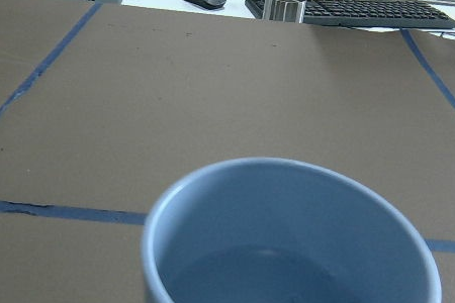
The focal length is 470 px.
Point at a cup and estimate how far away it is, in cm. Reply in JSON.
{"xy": [292, 287], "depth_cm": 17.7}
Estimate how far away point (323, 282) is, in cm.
16.9
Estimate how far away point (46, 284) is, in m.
0.235
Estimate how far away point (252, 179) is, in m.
0.157
